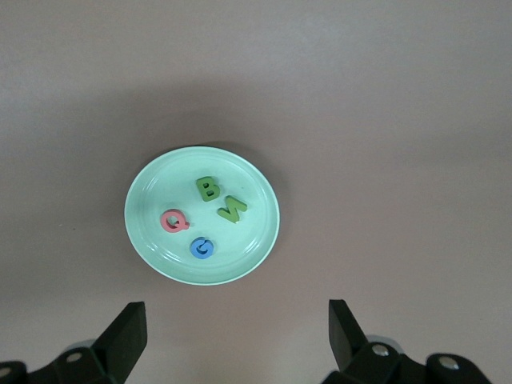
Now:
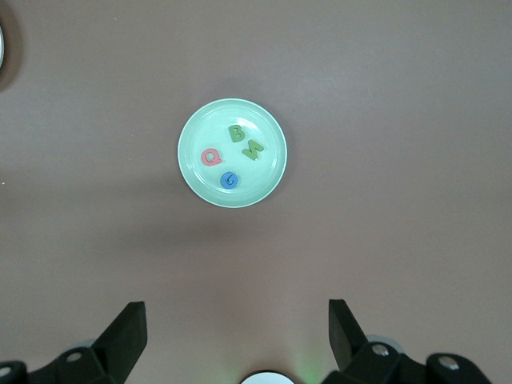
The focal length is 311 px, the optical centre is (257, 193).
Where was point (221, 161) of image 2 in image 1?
[188, 224]
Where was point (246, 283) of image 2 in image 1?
[234, 356]
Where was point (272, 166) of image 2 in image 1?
[260, 228]
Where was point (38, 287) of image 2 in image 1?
out of view
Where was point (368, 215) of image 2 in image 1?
[385, 276]
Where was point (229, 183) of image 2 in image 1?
[202, 252]
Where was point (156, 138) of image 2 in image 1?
[93, 199]
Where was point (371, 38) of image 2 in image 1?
[403, 42]
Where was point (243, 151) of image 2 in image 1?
[219, 211]
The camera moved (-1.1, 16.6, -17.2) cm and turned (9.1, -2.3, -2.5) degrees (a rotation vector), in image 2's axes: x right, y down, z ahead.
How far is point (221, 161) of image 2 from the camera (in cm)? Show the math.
In image 1: (188, 224)
Lens distortion: small
With the camera's turn undone = (188, 224) rotated by (-9.1, 2.3, 2.5) degrees = (197, 272)
Shift in y = 272 - 161 = 111 px
Pixels from centre = 272 - 193 = 79 px
Depth = (focal length * move down - pixels from centre * move ahead) / shift = (311 * 16.6 - 79 * (-17.2)) / 111 = (5162.6 - (-1358.8)) / 111 = 6521.4 / 111 = 58.8 cm
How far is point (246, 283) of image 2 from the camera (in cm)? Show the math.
In image 1: (234, 356)
Lens distortion: small
With the camera's turn undone = (234, 356) rotated by (-9.1, 2.3, 2.5) degrees = (236, 424)
Shift in y = 424 - 283 = 141 px
Pixels from centre = 424 - 193 = 231 px
Depth = (focal length * move down - pixels from centre * move ahead) / shift = (311 * 16.6 - 231 * (-17.2)) / 141 = (5162.6 - (-3973.2)) / 141 = 9135.8 / 141 = 64.8 cm
